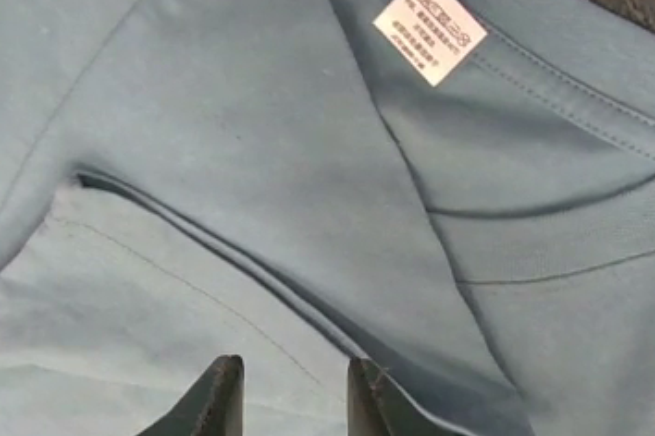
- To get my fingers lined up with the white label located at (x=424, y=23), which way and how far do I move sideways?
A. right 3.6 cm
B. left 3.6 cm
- A
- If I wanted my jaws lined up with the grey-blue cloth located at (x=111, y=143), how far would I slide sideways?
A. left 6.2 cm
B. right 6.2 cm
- A
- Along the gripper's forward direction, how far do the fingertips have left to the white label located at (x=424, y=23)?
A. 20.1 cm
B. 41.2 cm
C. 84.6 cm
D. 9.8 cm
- D
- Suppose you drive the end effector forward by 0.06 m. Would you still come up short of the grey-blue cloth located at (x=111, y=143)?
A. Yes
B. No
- A
